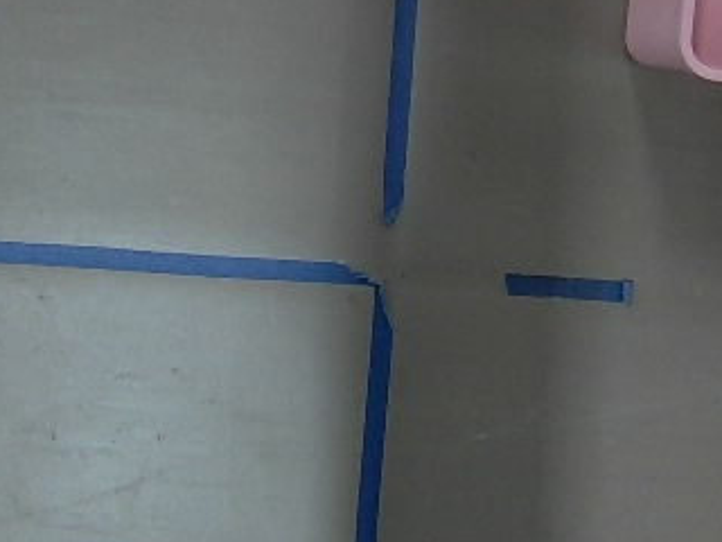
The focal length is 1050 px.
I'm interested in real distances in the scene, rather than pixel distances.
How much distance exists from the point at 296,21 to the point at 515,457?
230 millimetres

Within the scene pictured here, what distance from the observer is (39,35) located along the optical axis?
46.7 cm

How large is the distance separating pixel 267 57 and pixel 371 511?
22.1cm

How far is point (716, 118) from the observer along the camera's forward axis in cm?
48.5

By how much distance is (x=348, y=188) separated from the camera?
48.4 cm

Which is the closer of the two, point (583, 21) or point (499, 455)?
point (583, 21)

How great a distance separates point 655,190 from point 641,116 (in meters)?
0.04

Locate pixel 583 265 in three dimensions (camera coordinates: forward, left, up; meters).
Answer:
(0.495, -0.105, 0.003)

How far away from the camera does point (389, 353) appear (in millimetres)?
498

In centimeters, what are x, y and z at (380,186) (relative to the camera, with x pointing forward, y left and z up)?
(48.5, -0.9, 3.9)

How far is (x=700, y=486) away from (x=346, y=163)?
232 millimetres

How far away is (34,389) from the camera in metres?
0.49

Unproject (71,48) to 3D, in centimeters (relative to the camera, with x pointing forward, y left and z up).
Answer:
(46.9, 13.2, 10.1)

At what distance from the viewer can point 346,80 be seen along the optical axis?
47.6 centimetres

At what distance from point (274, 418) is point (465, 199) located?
137 millimetres

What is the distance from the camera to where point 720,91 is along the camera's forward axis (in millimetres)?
483

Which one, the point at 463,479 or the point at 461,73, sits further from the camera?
the point at 463,479

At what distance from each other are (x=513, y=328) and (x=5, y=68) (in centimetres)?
26.3

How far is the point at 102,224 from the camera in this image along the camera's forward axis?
1.585 feet

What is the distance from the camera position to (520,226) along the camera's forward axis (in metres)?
0.49
